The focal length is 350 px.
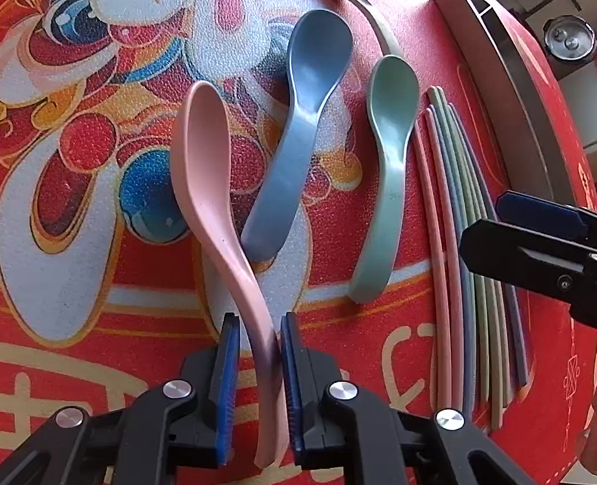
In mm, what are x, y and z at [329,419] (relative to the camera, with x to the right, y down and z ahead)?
(8, 42, 76)

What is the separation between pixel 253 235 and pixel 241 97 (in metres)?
0.070

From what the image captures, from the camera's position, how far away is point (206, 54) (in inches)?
5.99

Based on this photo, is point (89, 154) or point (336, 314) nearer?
point (89, 154)

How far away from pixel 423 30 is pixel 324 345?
0.937 feet

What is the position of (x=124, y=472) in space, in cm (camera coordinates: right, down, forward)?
(-3.1, 4.3, 4.9)

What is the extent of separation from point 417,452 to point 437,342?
0.408 ft

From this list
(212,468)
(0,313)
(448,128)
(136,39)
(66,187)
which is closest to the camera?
(212,468)

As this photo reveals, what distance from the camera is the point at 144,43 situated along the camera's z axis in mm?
137

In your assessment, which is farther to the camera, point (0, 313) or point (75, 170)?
point (75, 170)

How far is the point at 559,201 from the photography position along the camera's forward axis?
0.291 metres

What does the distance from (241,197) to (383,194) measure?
64 millimetres

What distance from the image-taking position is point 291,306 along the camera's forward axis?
145mm

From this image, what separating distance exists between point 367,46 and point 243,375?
0.218 m

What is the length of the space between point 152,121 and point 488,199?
0.741ft

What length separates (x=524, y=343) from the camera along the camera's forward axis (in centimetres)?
23.6

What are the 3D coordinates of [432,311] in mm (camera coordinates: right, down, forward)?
(75, 38, 186)

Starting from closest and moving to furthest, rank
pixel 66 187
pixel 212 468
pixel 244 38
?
pixel 212 468, pixel 66 187, pixel 244 38

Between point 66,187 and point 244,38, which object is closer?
point 66,187

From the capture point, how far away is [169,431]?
6.7 centimetres

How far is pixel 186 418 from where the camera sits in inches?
2.85

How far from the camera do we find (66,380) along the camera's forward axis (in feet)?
0.316

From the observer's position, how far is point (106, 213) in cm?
11.6
